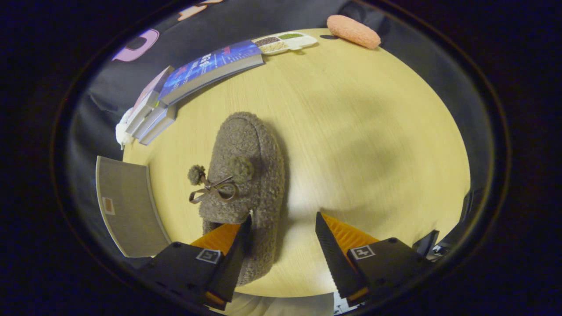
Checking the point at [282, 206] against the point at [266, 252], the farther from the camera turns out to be the point at [282, 206].
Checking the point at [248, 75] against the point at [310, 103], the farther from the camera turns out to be the point at [248, 75].
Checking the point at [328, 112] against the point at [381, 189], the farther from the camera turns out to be the point at [328, 112].
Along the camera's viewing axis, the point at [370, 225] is 15.2 cm out.
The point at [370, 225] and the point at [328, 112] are 19.6 cm apart.
